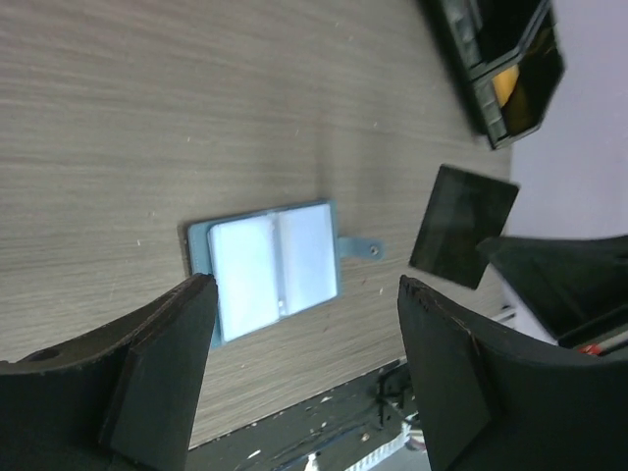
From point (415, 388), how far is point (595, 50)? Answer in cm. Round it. 73 centimetres
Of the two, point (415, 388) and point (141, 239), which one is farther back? point (141, 239)
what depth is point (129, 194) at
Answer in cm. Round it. 27 centimetres
